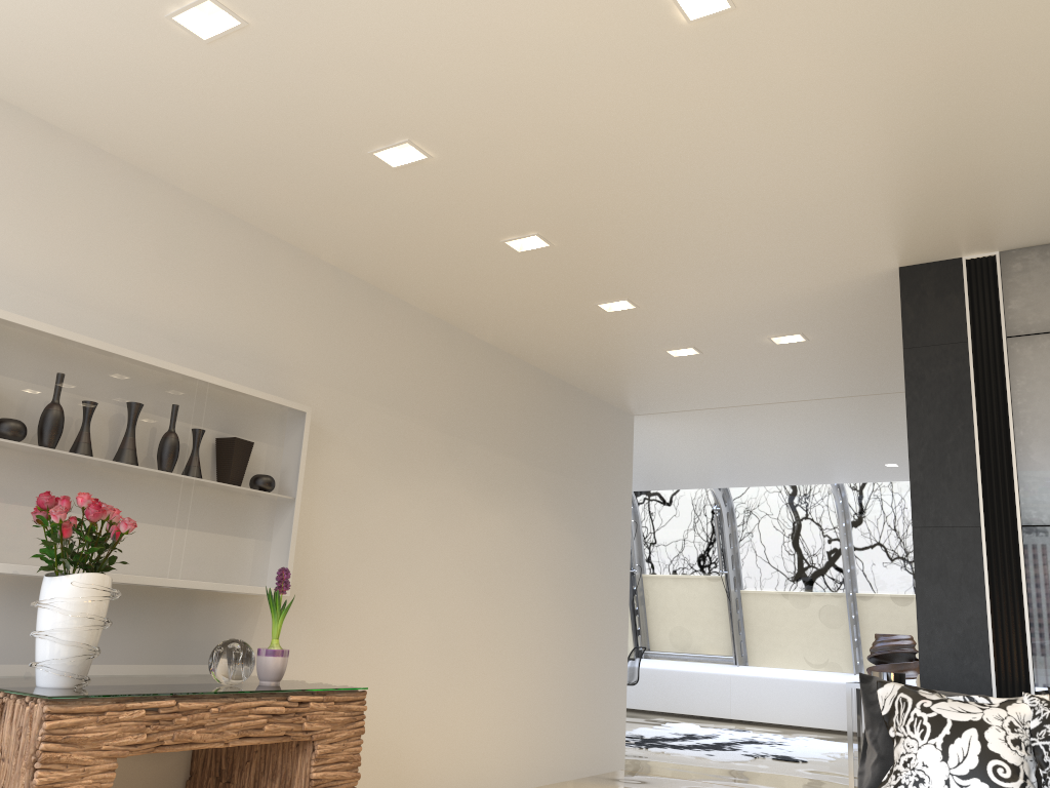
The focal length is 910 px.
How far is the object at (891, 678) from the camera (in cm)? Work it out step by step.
Opposite edges: (871, 675), (905, 674)
Physical size ≈ 16.3 cm
Size in the image = √((905 - 871)² + (675 - 674)²) = 34 px
Depth = focal length · physical size / size in the image = 910 · 16.3 / 34 = 436.3 cm
